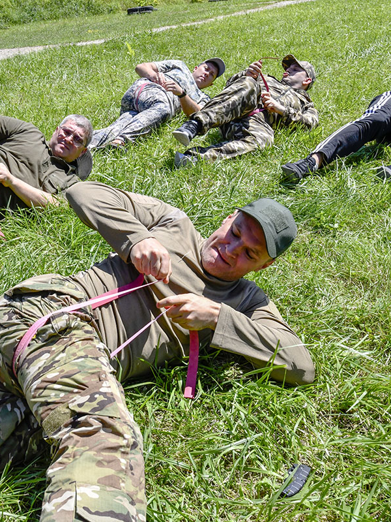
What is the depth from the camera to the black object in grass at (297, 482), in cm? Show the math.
Opposite edges: (300, 464), (289, 496)
Physical size across the line of sight ≈ 15.4 cm
Size in the image = sqrt((300 - 289)^2 + (496 - 464)^2) = 34 px
Focal length ≈ 480 px
Distance = focal length * physical size / size in the image = 480 * 15.4 / 34 = 217.4 cm
